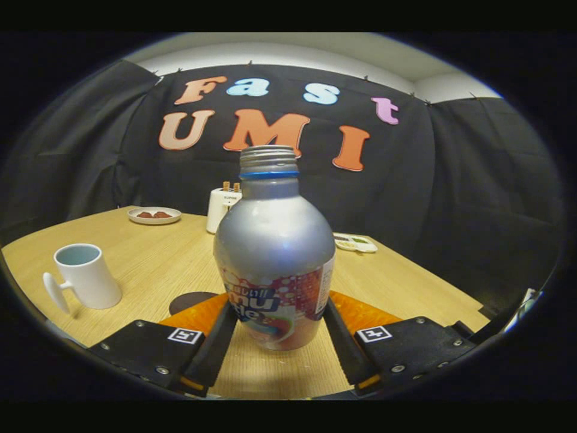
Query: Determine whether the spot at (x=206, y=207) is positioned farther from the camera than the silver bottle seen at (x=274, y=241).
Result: yes
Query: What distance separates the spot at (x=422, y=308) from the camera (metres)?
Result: 0.273 m
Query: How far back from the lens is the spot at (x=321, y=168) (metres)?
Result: 0.878 m
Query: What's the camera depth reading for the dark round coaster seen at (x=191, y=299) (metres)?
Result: 0.231 m
